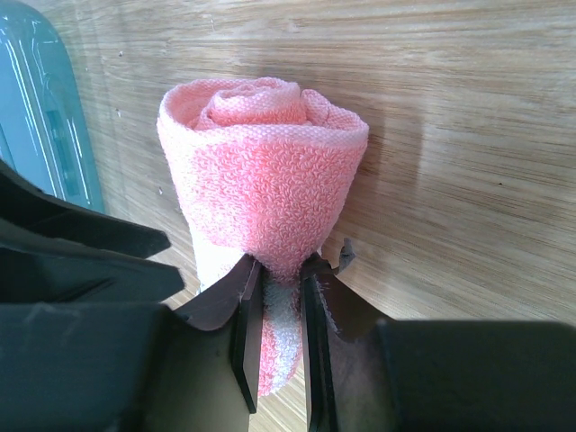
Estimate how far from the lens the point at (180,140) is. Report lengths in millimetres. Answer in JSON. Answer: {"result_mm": 107}
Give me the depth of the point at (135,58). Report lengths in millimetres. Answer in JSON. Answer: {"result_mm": 238}
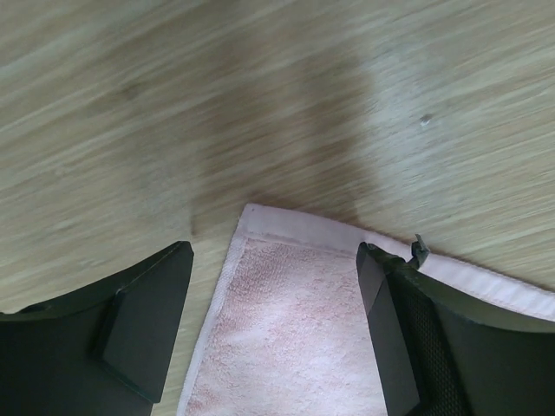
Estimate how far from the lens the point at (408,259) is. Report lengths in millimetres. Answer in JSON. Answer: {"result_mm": 160}
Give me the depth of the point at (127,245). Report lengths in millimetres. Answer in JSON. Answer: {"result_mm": 162}
